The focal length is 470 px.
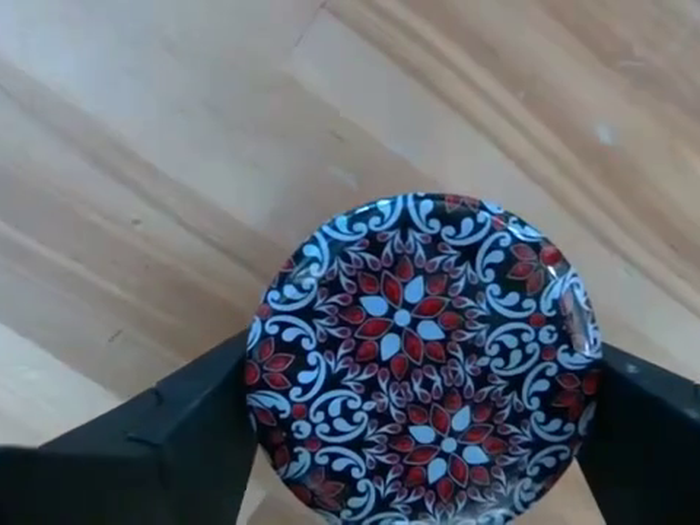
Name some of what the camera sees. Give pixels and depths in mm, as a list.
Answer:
- round patterned tin holder [423, 371]: 81 mm
- wooden table [73, 174]: 115 mm

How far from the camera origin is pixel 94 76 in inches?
4.44

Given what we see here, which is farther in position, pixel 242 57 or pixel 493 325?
pixel 242 57

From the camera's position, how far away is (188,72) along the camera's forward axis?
11.2 centimetres

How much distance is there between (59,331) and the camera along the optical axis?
118mm

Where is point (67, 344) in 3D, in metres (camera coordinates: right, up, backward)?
(-0.069, -0.020, -0.119)

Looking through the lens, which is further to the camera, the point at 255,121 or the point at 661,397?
the point at 255,121

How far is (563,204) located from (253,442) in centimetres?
9.0

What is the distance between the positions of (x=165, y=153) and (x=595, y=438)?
0.11 meters

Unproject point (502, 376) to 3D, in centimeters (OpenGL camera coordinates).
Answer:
(2.6, -2.0, -8.0)

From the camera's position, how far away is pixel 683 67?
11.1cm

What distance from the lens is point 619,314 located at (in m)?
0.12

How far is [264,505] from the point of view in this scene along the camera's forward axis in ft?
0.40

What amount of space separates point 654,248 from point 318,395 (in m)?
0.09

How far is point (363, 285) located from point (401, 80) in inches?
2.27

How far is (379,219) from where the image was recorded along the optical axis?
8.0 cm

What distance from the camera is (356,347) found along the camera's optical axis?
0.08 metres

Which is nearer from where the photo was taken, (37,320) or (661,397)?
(661,397)
